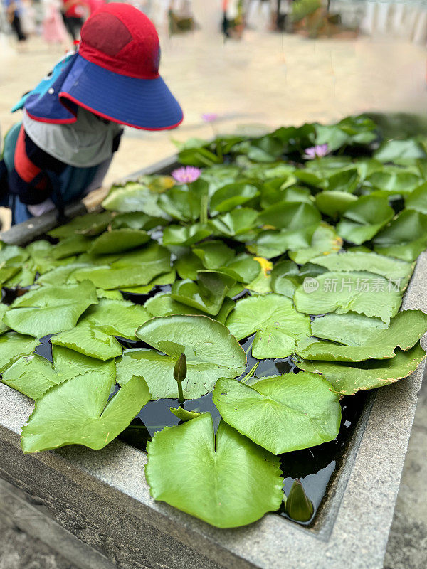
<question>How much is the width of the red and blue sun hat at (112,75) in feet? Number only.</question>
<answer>1.0</answer>
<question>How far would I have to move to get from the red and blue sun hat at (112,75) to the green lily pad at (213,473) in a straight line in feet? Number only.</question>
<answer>2.6</answer>
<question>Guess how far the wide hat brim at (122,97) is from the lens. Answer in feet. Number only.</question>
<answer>4.0</answer>
